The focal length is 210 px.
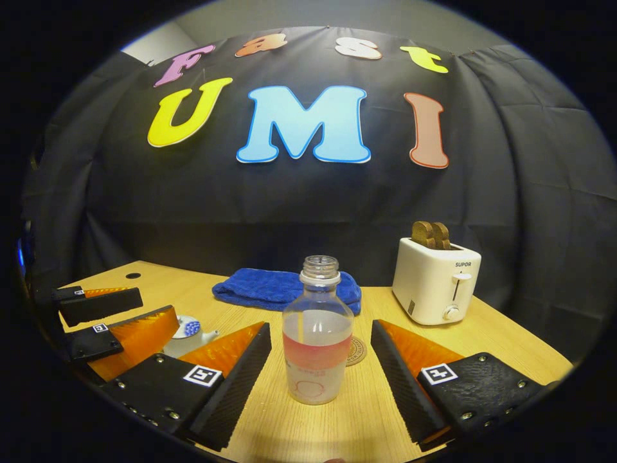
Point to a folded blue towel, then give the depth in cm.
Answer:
(274, 289), 42.3 cm

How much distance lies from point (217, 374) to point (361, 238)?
1.626 feet

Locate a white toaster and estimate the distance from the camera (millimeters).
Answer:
(437, 289), 285 millimeters

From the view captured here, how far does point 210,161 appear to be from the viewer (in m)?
0.493

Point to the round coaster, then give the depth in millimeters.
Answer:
[357,350], 253 millimeters

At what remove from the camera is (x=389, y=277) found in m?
0.532

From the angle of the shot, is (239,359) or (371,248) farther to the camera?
(371,248)

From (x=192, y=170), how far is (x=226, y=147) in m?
0.124

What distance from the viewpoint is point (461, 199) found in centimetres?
50.8

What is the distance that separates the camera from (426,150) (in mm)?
503

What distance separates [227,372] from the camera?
7.1 cm

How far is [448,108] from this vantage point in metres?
0.477

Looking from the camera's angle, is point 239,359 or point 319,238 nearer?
point 239,359

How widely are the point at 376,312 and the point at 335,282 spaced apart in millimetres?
313

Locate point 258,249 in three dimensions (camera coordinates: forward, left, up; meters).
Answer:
(0.531, 0.135, -0.053)

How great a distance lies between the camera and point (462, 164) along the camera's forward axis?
0.499 m

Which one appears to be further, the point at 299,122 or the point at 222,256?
the point at 222,256

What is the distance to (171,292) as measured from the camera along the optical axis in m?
0.403

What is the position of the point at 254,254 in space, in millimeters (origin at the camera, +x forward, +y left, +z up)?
(534, 145, -69)

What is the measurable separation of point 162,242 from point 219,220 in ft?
0.829

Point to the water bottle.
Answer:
(317, 334)
